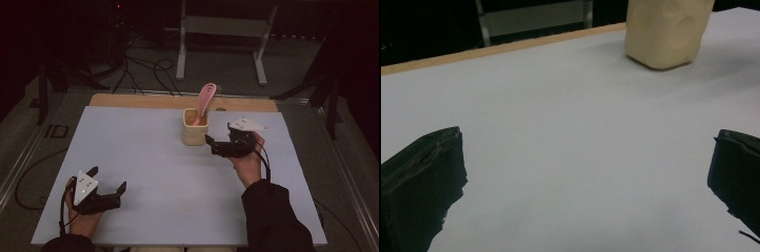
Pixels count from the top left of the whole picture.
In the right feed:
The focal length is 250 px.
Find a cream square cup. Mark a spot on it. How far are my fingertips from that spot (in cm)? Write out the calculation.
Where the fingertips would meet: pixel (584, 145), depth ≈ 11.4 cm
Cream square cup: pixel (668, 27), depth ≈ 29.2 cm
Ahead = object depth - fingertip depth = 29.2 - 11.4 = 17.8 cm
Right of the fingertips ≈ 11.5 cm
Down from the fingertips ≈ -12.7 cm
Distance = sqrt(ahead^2 + right^2 + down^2) = sqrt(17.8^2 + 11.5^2 + (-12.7)^2) = 24.7 cm
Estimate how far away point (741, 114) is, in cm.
25.1
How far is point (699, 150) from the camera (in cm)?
21.1
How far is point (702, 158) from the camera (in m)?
0.204
